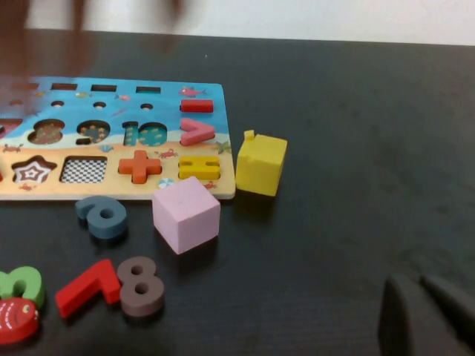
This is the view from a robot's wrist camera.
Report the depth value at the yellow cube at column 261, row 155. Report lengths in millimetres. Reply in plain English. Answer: In camera coordinates, the yellow cube at column 261, row 155 has a depth of 319 millimetres.
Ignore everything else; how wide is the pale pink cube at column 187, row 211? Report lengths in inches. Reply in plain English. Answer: The pale pink cube at column 187, row 211 is approximately 1.8 inches in width.
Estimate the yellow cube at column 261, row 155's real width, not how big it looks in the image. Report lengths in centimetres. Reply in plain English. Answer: The real-world width of the yellow cube at column 261, row 155 is close to 3.2 centimetres.
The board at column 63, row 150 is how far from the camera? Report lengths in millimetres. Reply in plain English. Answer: From the lens, the board at column 63, row 150 is about 346 millimetres away.
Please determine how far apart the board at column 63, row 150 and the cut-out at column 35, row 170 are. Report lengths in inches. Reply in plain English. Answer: The estimated distance from the cut-out at column 35, row 170 to the board at column 63, row 150 is 1.2 inches.
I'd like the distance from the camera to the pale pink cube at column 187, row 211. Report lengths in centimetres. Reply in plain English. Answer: From the lens, the pale pink cube at column 187, row 211 is about 26.8 centimetres away.
